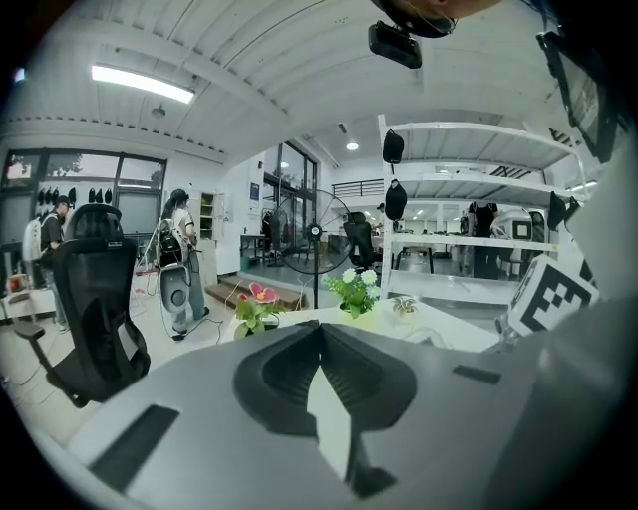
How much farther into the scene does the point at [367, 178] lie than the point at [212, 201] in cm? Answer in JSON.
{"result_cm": 411}
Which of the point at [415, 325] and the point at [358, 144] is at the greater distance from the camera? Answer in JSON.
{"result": "point at [358, 144]"}
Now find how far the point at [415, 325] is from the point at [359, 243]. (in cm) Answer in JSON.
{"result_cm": 185}
